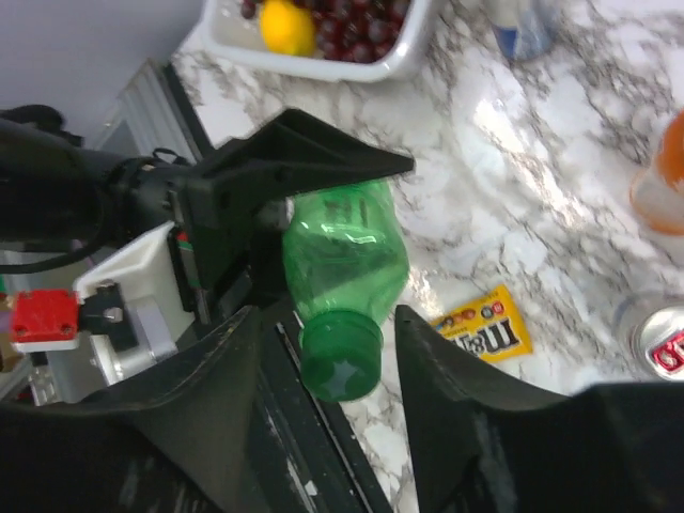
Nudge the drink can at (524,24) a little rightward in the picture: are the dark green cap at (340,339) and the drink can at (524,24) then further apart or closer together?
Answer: further apart
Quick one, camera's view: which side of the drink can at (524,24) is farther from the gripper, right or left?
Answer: right
